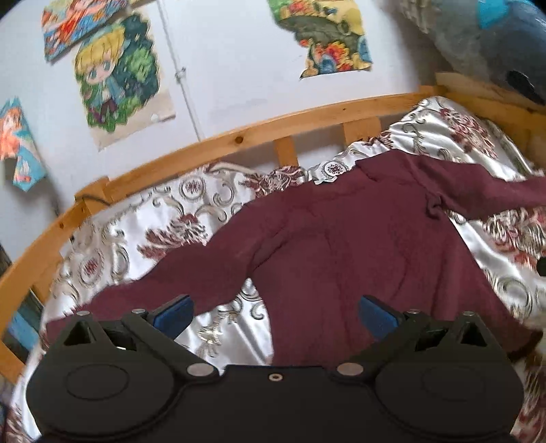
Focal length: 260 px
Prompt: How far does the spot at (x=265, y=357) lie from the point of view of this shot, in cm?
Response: 28.6 cm.

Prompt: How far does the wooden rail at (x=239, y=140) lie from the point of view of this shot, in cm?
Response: 59.1 cm.

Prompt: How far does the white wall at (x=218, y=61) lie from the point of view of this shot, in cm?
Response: 54.0 cm.

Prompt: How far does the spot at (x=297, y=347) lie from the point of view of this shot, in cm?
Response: 28.2 cm.

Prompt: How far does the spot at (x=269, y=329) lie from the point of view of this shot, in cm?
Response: 32.7 cm.

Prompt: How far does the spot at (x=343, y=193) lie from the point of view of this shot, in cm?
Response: 49.7 cm.

